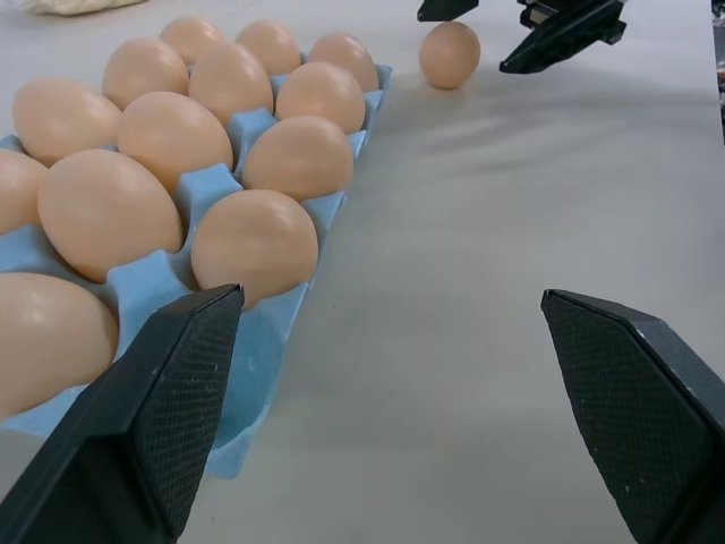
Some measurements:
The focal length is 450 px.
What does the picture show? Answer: A blue tray of brown eggs sits on a pale table, with one more egg near a second black gripper and this gripper's black jaws open in front.
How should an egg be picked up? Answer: Grip it gently around its sides and lift slowly so the shell doesn't crack.
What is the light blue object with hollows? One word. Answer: Tray
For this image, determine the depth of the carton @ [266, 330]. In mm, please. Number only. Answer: 129
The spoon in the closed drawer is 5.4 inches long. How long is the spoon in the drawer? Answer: The spoon in the drawer is 5.4 inches long.
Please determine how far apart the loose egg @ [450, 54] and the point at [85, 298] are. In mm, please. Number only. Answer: 250
